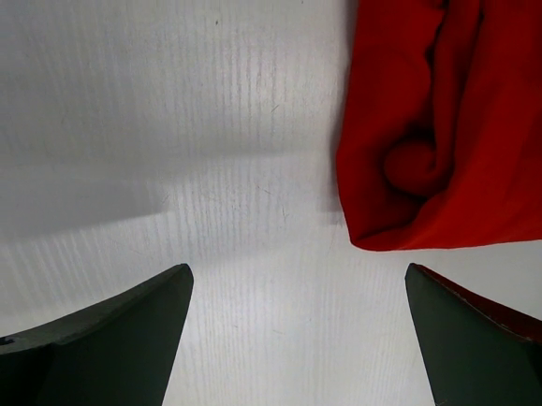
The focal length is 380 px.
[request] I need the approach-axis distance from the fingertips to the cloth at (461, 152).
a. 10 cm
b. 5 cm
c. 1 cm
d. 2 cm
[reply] b
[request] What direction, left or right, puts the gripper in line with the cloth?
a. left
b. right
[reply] b
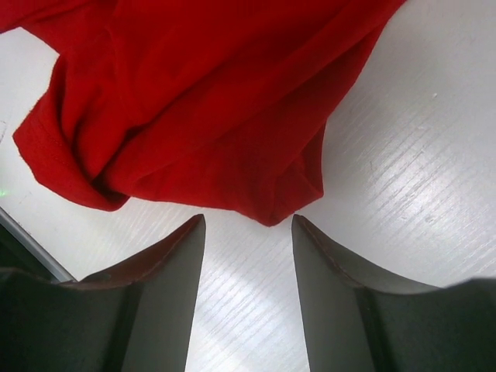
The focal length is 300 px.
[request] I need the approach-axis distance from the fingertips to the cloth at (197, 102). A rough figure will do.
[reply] 3 cm
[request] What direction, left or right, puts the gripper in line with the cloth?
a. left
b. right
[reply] a
